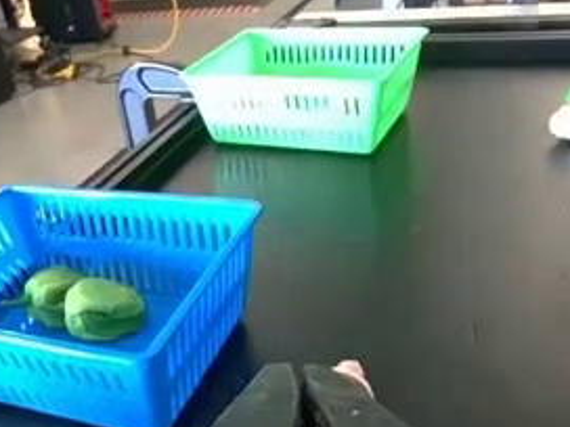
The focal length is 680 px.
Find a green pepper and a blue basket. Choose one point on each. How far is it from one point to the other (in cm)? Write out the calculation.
Green pepper: at (103, 304), depth ≈ 32.0 cm
Blue basket: at (164, 243), depth ≈ 34.0 cm
Difference in the image plane ≈ 4.0 cm
Depth difference = 34.0 - 32.0 = 2.0 cm
Total distance = √(difference in the image plane² + depth difference²) = √(4.0² + 2.0²) = 4.5 cm
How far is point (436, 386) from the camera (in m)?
0.278
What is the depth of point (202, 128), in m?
0.532
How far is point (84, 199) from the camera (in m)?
0.349
